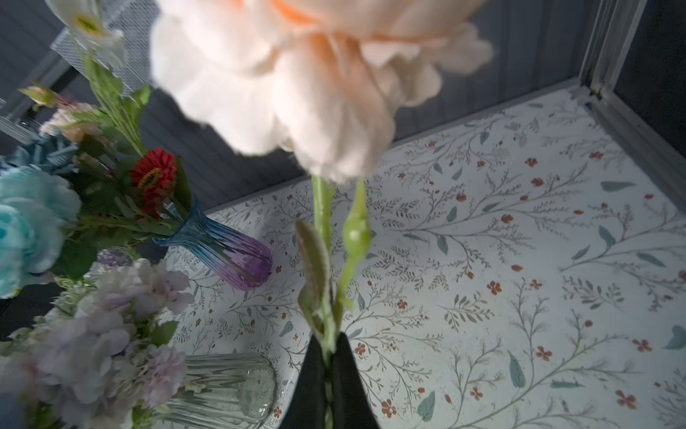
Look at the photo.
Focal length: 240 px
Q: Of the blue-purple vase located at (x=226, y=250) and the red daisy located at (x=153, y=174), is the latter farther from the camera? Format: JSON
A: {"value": false}
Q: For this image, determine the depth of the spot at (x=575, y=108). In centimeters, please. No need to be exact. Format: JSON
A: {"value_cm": 41}
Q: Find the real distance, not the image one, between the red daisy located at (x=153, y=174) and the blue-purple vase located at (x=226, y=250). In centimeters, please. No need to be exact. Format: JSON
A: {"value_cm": 17}
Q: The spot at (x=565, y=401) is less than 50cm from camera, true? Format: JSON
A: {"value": true}
